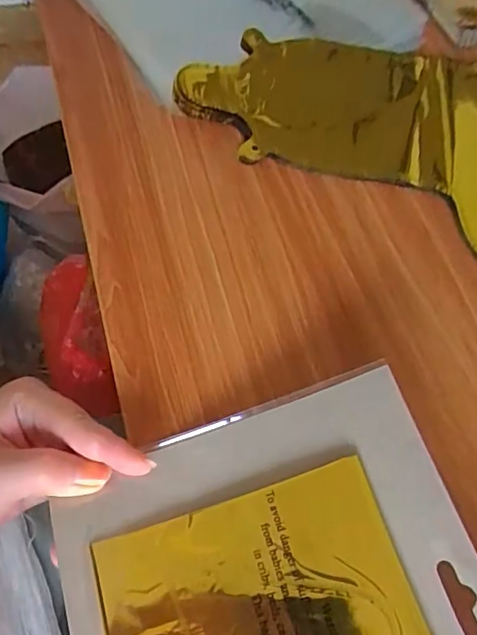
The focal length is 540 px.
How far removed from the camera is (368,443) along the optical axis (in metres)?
0.223

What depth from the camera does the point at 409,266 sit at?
1.047 ft

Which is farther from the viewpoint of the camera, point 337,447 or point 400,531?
point 337,447

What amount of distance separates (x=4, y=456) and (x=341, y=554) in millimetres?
153

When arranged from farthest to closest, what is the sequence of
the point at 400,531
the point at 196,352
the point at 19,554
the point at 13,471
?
the point at 19,554
the point at 196,352
the point at 13,471
the point at 400,531

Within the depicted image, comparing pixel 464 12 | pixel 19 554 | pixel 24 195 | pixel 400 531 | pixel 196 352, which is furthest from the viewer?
pixel 24 195

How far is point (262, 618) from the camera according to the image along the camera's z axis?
189mm

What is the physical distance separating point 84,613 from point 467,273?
271 mm

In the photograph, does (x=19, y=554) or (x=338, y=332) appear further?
(x=19, y=554)

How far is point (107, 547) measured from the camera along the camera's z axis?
215 mm

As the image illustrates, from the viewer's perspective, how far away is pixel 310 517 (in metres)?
0.207

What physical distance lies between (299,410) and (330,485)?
3.7 cm

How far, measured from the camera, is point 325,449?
226mm

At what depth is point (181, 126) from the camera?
0.368 meters

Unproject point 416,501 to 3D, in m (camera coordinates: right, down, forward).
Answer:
(0.070, 0.075, 0.208)

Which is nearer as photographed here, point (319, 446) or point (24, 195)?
point (319, 446)

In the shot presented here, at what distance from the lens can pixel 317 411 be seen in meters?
0.235

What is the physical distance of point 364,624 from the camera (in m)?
0.184

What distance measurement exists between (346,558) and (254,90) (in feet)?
0.968

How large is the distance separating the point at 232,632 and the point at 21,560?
0.253 meters

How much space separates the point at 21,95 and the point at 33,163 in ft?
0.462

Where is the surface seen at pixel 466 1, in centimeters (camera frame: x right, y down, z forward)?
(16.3, -22.0, 45.4)

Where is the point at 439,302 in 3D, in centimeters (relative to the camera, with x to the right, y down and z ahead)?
(10.9, -0.3, 30.7)
